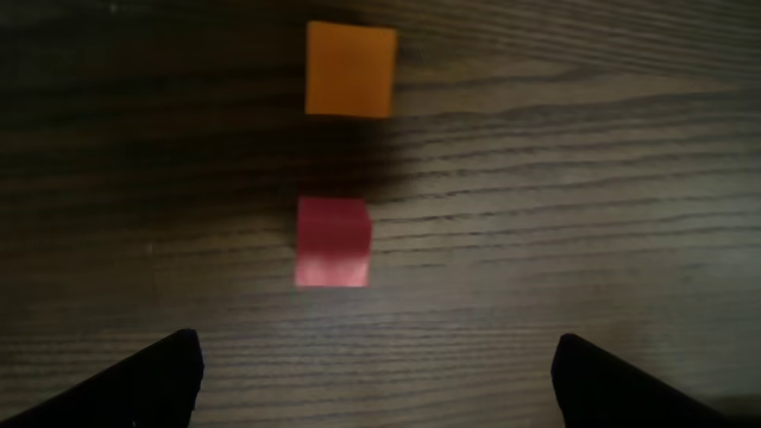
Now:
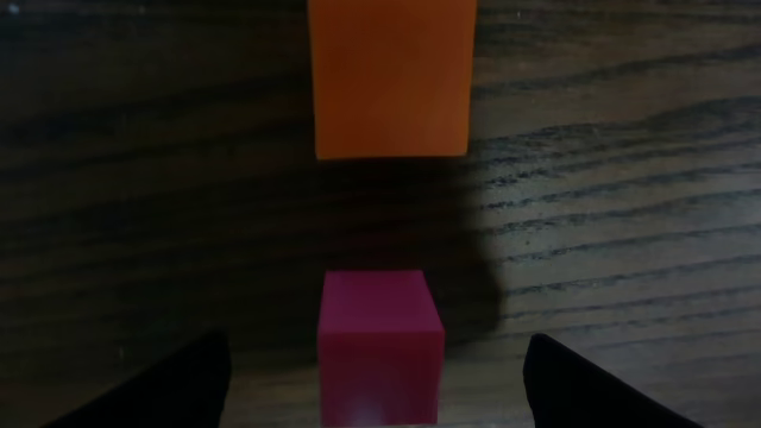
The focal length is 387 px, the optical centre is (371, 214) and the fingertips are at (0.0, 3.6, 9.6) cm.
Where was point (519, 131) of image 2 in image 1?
[424, 113]
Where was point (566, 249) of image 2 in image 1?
[455, 192]
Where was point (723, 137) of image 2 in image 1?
[545, 128]
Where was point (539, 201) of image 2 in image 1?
[437, 159]
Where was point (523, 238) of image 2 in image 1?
[428, 183]
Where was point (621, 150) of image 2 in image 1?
[487, 130]
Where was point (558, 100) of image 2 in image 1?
[449, 96]
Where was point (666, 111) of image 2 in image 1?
[512, 108]
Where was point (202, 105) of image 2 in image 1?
[228, 80]
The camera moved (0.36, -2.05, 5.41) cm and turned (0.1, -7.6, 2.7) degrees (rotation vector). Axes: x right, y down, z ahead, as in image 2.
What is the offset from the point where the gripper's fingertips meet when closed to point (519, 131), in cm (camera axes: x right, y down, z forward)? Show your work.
Match in image 1: (424, 113)
Lens distortion: small
With the camera's turn undone = (424, 113) rotated by (-0.1, 7.6, -2.7) degrees = (473, 107)
Shift in x = 473 − 519 = -46 px
Pixels from centre = 473 − 371 = 102 px
Depth = (focal length × move right − pixels from centre × move ahead) ÷ shift = (387 × 0.36 − 102 × 5.41) ÷ (-46) = (139.32 − 551.82) ÷ (-46) = -412.5 ÷ (-46) = 9.0 cm
Right of the camera = (x − centre x) × depth ÷ focal length = (519 − 371) × 9.0 ÷ 387 = 3.4 cm
Down from the camera = (y − centre y) × depth ÷ focal length = (131 − 214) × 9.0 ÷ 387 = -1.9 cm
Offset = (right, down, depth) − fingertips = (3.4, -1.9, 9.0) − (0.0, 3.6, 9.6) = (3.4, -5.5, -0.6) cm
Between the fingers? no
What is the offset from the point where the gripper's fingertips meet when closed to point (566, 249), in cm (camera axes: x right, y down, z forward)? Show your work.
Match in image 1: (455, 192)
Lens distortion: small
With the camera's turn undone = (455, 192) rotated by (-0.1, 7.6, -2.7) degrees = (509, 187)
Shift in y = 187 − 249 = -62 px
Pixels from centre = 187 − 214 = -27 px
Depth = (focal length × move down − pixels from centre × move ahead) ÷ shift = (387 × (-2.05) − (-27) × 5.41) ÷ (-62) = (-793.35 − (-146.07)) ÷ (-62) = -647.28 ÷ (-62) = 10.4 cm
Right of the camera = (x − centre x) × depth ÷ focal length = (566 − 371) × 10.4 ÷ 387 = 5.2 cm
Down from the camera = (y − centre y) × depth ÷ focal length = (249 − 214) × 10.4 ÷ 387 = 0.9 cm
Offset = (right, down, depth) − fingertips = (5.2, 0.9, 10.4) − (0.0, 3.6, 9.6) = (5.2, -2.7, 0.8) cm
Between the fingers? no
